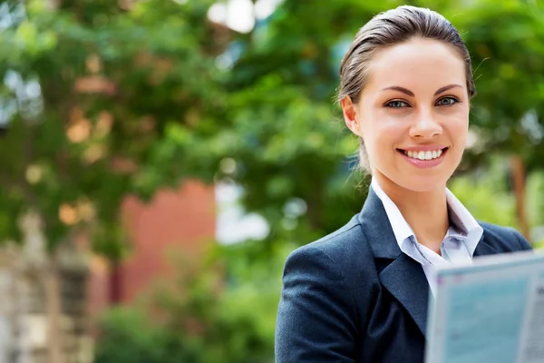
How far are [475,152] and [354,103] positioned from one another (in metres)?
11.6

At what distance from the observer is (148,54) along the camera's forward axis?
13.9 meters

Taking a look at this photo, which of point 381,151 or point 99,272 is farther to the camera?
point 99,272

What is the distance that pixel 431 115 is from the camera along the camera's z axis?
8.05 feet

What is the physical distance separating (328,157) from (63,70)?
11.8 feet

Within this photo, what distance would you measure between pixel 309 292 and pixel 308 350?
136 mm

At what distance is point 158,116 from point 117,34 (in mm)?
1624

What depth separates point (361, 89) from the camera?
262 centimetres

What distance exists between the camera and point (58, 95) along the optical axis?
608 inches

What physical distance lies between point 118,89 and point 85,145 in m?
0.73

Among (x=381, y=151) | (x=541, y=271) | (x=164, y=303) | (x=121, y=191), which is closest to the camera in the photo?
(x=541, y=271)

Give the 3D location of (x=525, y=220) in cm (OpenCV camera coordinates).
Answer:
(246, 38, 1338)

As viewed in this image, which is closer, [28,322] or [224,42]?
[224,42]

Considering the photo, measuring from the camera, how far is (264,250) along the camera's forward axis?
13.5m

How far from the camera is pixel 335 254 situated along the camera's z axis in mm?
2416

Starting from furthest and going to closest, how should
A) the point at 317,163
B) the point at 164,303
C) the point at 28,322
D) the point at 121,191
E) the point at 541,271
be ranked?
the point at 164,303
the point at 28,322
the point at 121,191
the point at 317,163
the point at 541,271

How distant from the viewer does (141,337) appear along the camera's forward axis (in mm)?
22175

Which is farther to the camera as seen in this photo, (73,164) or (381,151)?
(73,164)

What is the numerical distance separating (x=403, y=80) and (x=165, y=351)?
20.0 meters

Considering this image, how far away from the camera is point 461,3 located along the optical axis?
11.6 meters

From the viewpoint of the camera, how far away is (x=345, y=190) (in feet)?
39.0

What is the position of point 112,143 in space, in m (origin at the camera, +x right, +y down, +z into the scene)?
(-1.79, -0.42, 15.51)

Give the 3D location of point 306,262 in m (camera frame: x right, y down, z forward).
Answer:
(0.06, 0.14, 2.41)
